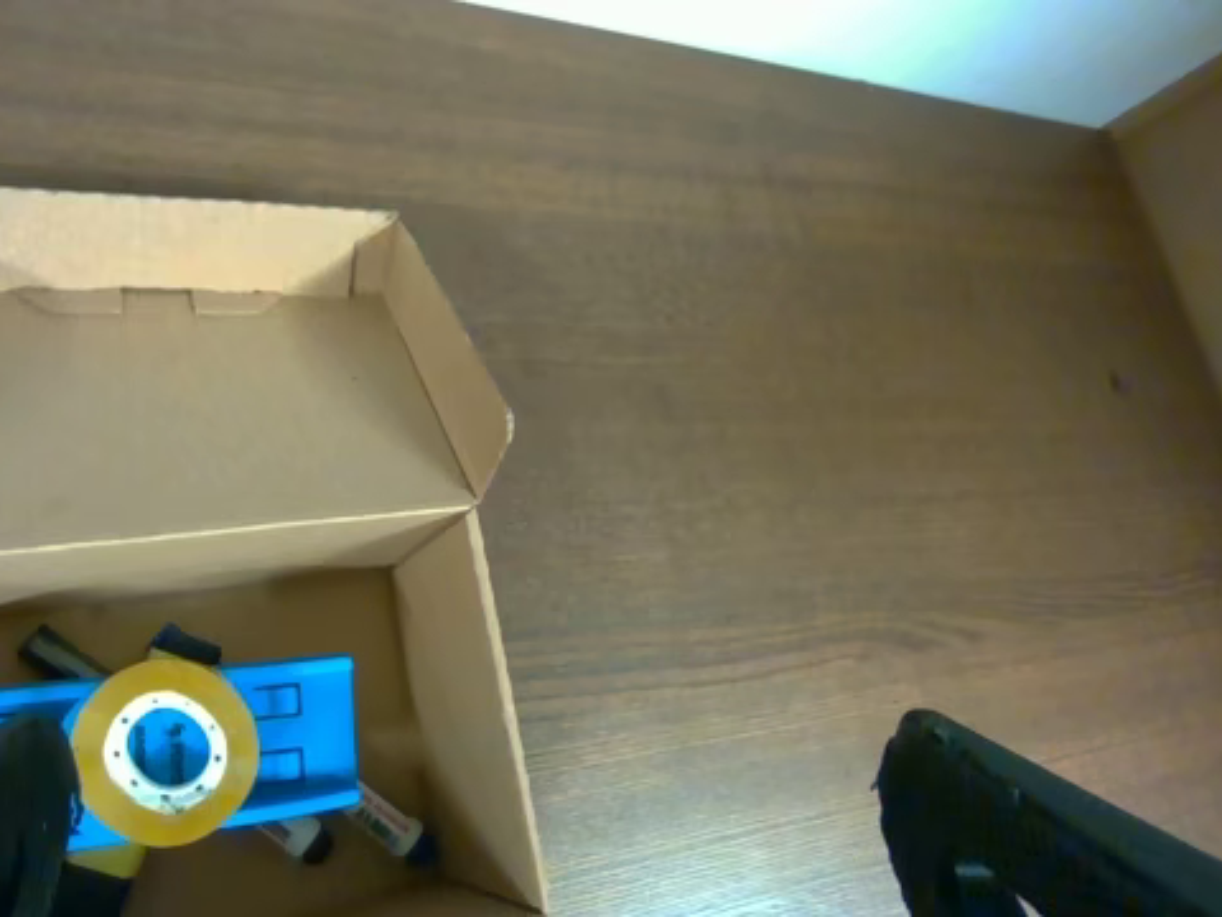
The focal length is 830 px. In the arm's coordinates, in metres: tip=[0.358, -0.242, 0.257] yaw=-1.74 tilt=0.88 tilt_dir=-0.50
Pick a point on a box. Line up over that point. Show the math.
Box: pixel (133, 419)
Spot straight below the gripper: (262, 765)
Error right in the picture ≈ -0.055 m
Error up in the picture ≈ 0.109 m
Picture right, in the arm's axes = (cos(yaw), sin(yaw)) = (cos(-1.74), sin(-1.74)) = (-0.168, -0.986)
Picture up, in the arm's axes = (-sin(yaw), cos(yaw)) = (0.986, -0.168)
Move = error right · picture right + error up · picture up = -0.055 · (-0.168, -0.986) + 0.109 · (0.986, -0.168) = (0.117, 0.036) m
Target = tip + move = (0.358, -0.242) + (0.117, 0.036) = (0.475, -0.206) m
Length of the move = √(0.117² + 0.036²) = 0.122 m
Already lined up (within 0.02 m)? 0.122 ≥ 0.02, so no
